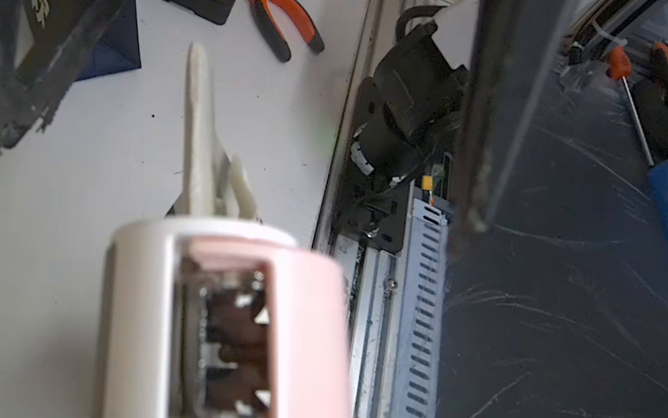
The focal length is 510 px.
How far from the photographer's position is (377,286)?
0.49 m

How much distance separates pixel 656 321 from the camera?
617 millimetres

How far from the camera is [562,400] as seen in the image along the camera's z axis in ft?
1.72

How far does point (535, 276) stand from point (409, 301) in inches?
5.81

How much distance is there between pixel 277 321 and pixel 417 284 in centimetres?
44.0

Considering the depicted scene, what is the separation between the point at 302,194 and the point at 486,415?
23.1 centimetres

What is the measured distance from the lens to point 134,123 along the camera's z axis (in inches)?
18.12

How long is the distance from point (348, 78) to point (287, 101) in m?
0.09

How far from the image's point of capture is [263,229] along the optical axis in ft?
0.29

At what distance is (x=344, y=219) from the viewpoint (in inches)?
19.68

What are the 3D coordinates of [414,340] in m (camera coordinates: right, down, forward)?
(0.063, 0.106, 0.486)

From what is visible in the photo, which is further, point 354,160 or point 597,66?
point 597,66

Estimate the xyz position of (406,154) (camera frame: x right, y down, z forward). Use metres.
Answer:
(0.062, -0.048, 0.513)

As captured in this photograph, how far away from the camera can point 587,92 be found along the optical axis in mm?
759

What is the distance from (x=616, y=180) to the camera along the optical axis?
0.70 metres

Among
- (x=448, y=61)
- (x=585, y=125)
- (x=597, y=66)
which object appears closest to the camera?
(x=448, y=61)

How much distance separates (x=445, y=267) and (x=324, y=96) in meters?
0.20

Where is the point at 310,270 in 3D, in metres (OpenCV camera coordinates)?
(-0.005, 0.010, 0.090)

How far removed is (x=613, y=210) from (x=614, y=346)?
0.15 metres

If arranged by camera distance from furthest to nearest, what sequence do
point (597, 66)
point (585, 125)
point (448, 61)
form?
point (597, 66) → point (585, 125) → point (448, 61)

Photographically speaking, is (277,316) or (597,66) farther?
(597,66)

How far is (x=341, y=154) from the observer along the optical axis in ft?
1.81

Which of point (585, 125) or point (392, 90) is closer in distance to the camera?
point (392, 90)
